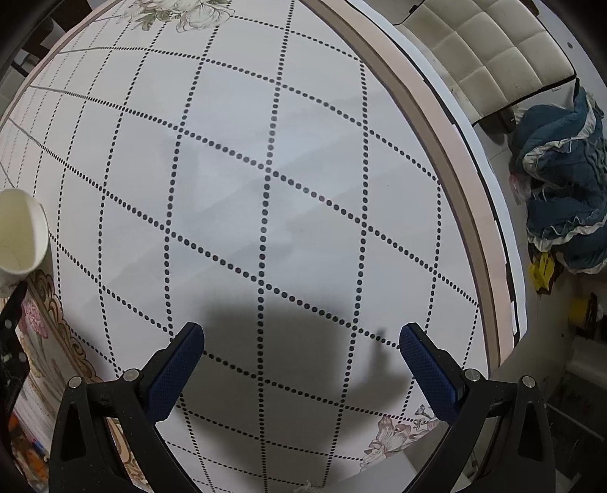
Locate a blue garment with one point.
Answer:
(562,190)

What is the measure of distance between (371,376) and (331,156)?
0.145 meters

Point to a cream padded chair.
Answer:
(486, 57)

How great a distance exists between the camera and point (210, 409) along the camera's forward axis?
13.0 centimetres

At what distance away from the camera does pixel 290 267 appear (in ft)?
0.425

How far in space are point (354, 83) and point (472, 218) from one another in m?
0.133

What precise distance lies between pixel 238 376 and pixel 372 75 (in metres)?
0.226

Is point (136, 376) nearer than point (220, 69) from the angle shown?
Yes

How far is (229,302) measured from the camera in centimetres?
12.7

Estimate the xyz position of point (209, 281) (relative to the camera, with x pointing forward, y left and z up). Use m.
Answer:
(0.124, 0.052, -0.014)

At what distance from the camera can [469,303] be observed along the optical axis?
150mm

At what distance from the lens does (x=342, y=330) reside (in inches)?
5.38

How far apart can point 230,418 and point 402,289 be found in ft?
0.489

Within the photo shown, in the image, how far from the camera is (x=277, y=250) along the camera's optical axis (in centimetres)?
12.8

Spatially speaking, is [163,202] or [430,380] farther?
[163,202]

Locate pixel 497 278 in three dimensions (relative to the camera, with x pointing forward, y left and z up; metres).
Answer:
(0.153, -0.174, -0.018)

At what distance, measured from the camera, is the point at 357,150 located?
129 millimetres

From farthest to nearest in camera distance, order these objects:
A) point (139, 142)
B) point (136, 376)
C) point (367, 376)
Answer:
point (367, 376)
point (139, 142)
point (136, 376)

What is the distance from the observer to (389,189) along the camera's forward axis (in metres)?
0.134
